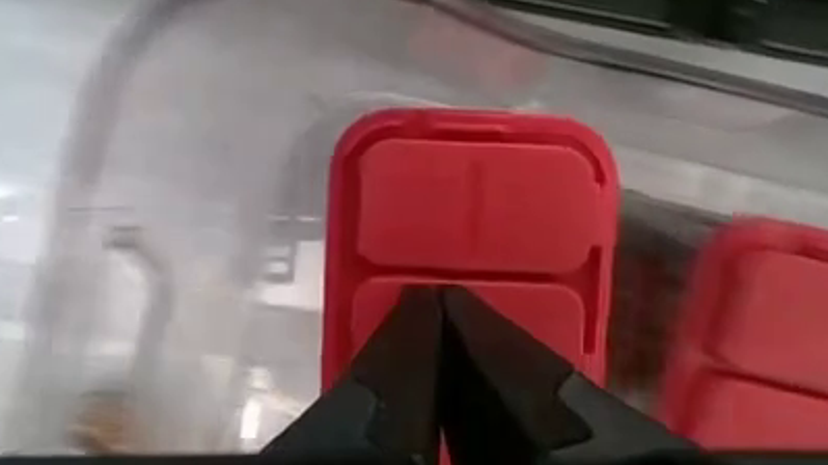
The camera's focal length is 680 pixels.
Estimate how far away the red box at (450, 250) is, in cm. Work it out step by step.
Actual span ≈ 4.9 cm
Edges: (324, 247), (613, 256)
Span in the image = sqrt((613 - 324)^2 + (256 - 247)^2) = 289 px
Distance = focal length * actual span / span in the image = 680 * 4.9 / 289 = 11.5 cm
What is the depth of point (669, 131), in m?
0.19
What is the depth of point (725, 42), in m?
0.17
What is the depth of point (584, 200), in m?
0.11
